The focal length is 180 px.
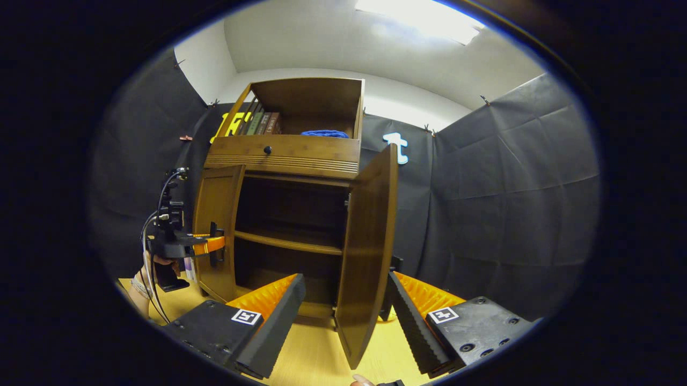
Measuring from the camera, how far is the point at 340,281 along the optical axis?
423 millimetres

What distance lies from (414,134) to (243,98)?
47.33 inches

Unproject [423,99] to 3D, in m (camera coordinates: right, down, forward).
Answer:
(1.051, -1.481, 1.776)

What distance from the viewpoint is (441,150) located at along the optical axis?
1.085 m

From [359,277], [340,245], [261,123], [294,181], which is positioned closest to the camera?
[359,277]

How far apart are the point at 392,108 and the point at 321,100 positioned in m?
1.213

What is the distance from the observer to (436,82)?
1.665 m

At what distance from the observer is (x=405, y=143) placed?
115.7cm

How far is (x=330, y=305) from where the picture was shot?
0.579m

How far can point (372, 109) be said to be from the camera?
1.318m

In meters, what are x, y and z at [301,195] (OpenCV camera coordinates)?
(-0.212, -0.010, 0.829)

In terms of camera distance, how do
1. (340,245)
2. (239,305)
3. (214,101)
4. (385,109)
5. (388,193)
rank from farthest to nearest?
(385,109) → (214,101) → (340,245) → (388,193) → (239,305)

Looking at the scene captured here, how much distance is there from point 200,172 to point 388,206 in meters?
1.190

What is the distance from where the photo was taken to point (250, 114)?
28.90 inches

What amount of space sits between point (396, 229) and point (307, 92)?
106.1 cm

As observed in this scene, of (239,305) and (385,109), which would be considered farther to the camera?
(385,109)

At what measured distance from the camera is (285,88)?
0.690m

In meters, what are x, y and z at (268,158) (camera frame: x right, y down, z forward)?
(-0.239, -0.137, 0.488)

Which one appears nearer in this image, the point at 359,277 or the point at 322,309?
the point at 359,277

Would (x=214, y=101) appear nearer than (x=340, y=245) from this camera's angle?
No

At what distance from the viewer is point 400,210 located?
107.8 centimetres

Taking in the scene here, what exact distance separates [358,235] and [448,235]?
0.844 m

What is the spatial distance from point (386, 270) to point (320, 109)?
97.8cm
